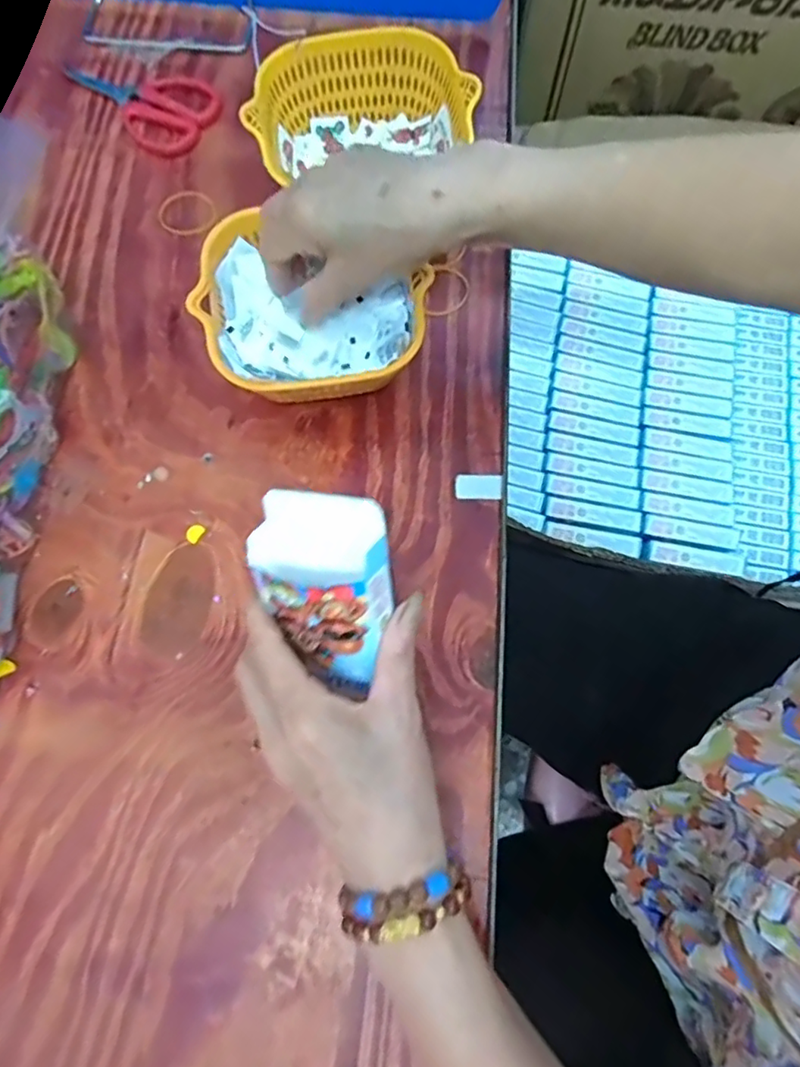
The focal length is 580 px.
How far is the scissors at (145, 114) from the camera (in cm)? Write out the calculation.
Edges: (70, 80), (216, 92)
True size across the line of sight: about 12.3 cm
Apparent size = sqrt((216 - 70)^2 + (92 - 80)^2) = 146 px
Depth = focal length * true size / apparent size = 580 * 12.3 / 146 = 48.9 cm
